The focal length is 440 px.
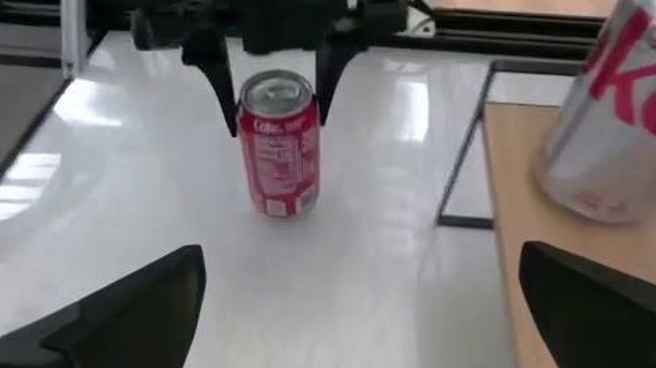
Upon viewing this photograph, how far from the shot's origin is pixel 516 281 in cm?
22.0

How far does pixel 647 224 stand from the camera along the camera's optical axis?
0.240 metres

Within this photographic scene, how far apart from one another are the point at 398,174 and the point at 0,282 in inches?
15.33

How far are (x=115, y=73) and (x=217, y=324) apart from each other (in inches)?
14.95

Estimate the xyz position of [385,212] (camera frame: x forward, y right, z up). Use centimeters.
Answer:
(42.7, 5.6, -2.8)

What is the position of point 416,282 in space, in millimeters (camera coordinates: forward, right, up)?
(381, 77, -86)

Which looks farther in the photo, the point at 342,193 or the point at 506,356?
the point at 342,193

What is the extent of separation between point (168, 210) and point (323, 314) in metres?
0.188

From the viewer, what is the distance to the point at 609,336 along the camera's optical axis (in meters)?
0.078

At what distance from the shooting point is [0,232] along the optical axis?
41.3cm

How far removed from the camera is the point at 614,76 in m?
0.181

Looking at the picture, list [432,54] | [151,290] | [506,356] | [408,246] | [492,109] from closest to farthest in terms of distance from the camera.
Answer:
[151,290] → [492,109] → [506,356] → [408,246] → [432,54]

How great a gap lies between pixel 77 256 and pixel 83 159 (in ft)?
0.411

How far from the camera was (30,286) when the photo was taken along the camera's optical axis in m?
0.377

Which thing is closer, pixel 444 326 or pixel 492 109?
pixel 492 109

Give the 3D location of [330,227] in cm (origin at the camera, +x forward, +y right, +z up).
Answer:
(41.6, 0.2, -4.1)

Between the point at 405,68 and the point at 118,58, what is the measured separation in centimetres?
38.3

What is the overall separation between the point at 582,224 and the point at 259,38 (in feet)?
0.699

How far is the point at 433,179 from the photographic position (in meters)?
0.452

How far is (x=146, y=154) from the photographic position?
1.556ft

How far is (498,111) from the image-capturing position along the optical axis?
295mm

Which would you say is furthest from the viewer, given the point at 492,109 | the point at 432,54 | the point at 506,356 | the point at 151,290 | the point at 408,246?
the point at 432,54

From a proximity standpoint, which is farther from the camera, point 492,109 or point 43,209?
point 43,209
